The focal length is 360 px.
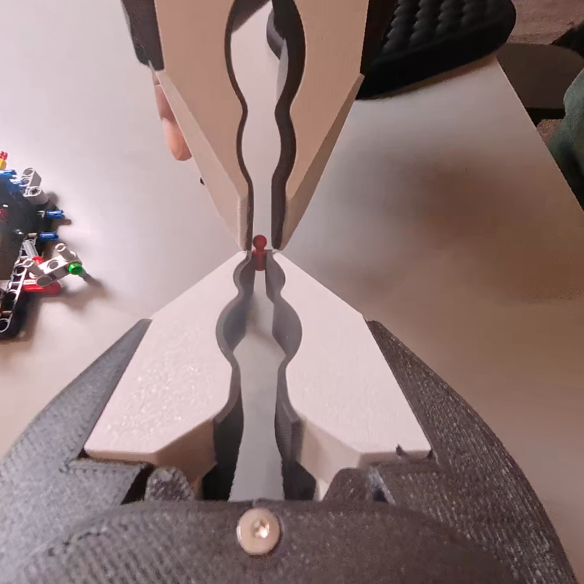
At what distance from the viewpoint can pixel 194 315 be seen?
0.095m

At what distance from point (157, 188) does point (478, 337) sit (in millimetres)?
201

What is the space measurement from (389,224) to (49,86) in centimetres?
27.2

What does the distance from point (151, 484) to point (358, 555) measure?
0.033 m

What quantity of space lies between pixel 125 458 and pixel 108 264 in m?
0.158

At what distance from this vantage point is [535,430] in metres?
0.169

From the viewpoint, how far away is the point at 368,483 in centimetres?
6.2

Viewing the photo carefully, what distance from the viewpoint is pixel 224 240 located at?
0.668 feet

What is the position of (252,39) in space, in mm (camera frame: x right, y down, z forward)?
(-34, -207, 286)

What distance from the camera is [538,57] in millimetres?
388

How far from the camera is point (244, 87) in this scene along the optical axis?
0.856 ft

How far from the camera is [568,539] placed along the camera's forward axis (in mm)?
152

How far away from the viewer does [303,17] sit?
0.103m

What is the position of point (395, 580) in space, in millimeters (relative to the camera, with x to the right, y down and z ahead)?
(13, 37, 48)

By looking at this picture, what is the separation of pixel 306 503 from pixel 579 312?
0.661ft

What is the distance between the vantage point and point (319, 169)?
0.128 metres

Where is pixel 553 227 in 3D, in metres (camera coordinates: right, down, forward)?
(0.148, -0.038, 0.218)
